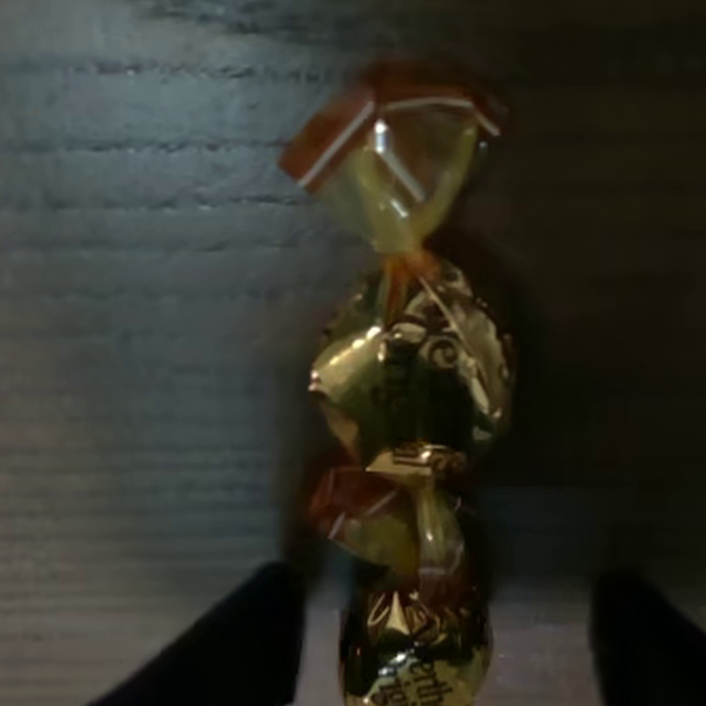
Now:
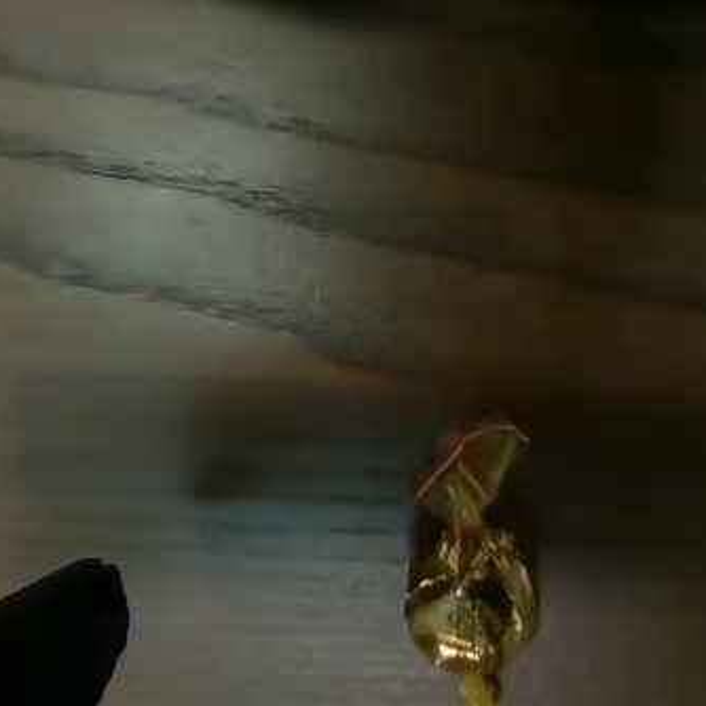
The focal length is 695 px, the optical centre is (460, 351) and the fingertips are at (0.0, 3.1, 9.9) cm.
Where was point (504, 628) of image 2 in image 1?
[463, 415]
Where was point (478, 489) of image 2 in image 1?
[415, 196]
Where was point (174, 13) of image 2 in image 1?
out of view
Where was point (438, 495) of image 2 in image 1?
[342, 195]
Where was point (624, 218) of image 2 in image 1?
out of view
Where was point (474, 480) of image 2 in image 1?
[408, 182]
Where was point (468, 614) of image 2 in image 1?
[402, 388]
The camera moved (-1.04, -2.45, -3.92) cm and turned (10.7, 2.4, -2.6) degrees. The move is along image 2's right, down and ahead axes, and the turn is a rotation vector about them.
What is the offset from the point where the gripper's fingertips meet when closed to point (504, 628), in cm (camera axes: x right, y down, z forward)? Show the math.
In image 1: (463, 415)
Lens distortion: small
Corrected for the turn = (463, 415) rotated by (-10.7, -2.4, 2.6) degrees = (427, 549)
Disparity in y = 549 - 628 = -79 px
Pixels from centre = 549 - 351 = 198 px
Depth = (focal length × move down - pixels from centre × move ahead) / disparity = (695 × (-2.45) - 198 × (-3.92)) / (-79) = (-1702.75 - (-776.16)) / (-79) = -926.59 / (-79) = 11.7 cm
Right of the camera = (x - centre x) × depth / focal length = (504 - 460) × 11.7 / 695 = 0.7 cm
Down from the camera = (y - centre y) × depth / focal length = (628 - 351) × 11.7 / 695 = 4.7 cm
Offset = (right, down, depth) - fingertips = (0.7, 4.7, 11.7) - (0.0, 3.1, 9.9) = (0.7, 1.6, 1.8) cm
Would closing now pinch that exact spot? no
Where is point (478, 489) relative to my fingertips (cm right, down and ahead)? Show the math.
In image 1: (415, 196)
Lens distortion: small
Corrected for the turn = (415, 196) rotated by (-10.7, -2.4, 2.6) degrees = (391, 325)
Disparity in y = 325 - 489 = -164 px
Pixels from centre = 325 - 351 = -26 px
Depth = (focal length × move down - pixels from centre × move ahead) / disparity = (695 × (-2.45) - (-26) × (-3.92)) / (-164) = (-1702.75 - 101.92) / (-164) = -1804.67 / (-164) = 11.0 cm
Right of the camera = (x - centre x) × depth / focal length = (478 - 460) × 11.0 / 695 = 0.3 cm
Down from the camera = (y - centre y) × depth / focal length = (489 - 351) × 11.0 / 695 = 2.2 cm
Offset = (right, down, depth) - fingertips = (0.3, 2.2, 11.0) - (0.0, 3.1, 9.9) = (0.3, -0.9, 1.1) cm
Would closing now pinch that exact spot? maybe
